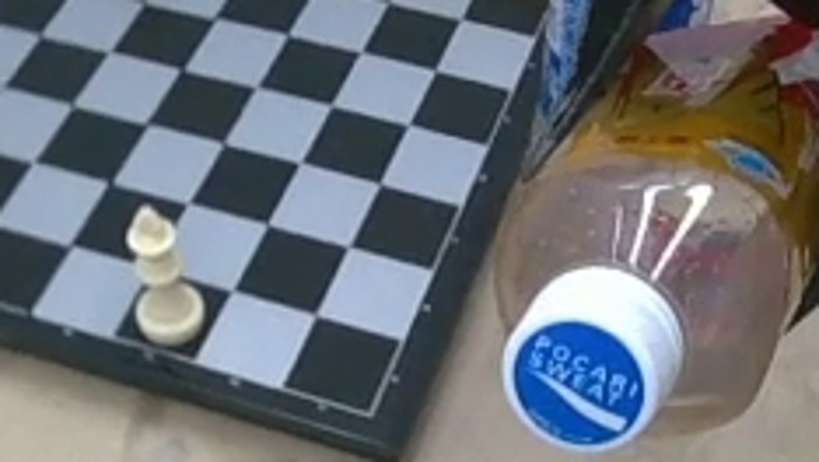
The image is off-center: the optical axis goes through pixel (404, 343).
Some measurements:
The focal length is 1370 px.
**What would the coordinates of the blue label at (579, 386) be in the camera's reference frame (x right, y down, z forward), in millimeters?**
31, 8, 244

